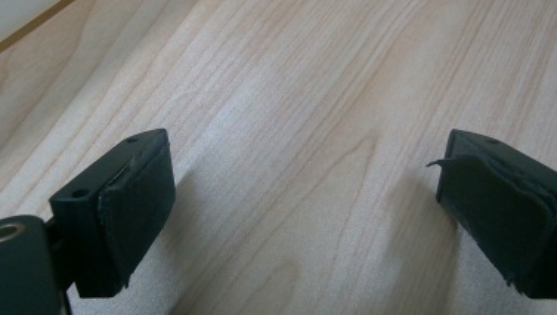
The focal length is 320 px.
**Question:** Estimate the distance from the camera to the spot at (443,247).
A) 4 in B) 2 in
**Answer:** A

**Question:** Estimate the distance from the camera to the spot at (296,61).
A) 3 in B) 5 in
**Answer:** B

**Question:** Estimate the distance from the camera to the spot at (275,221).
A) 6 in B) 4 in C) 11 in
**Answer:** B

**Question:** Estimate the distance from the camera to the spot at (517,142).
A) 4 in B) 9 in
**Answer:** A

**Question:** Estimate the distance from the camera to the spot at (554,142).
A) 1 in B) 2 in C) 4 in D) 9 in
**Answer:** C

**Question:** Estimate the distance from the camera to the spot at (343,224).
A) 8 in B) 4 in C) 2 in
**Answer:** B

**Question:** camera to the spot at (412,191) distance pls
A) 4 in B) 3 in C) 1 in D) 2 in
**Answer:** A

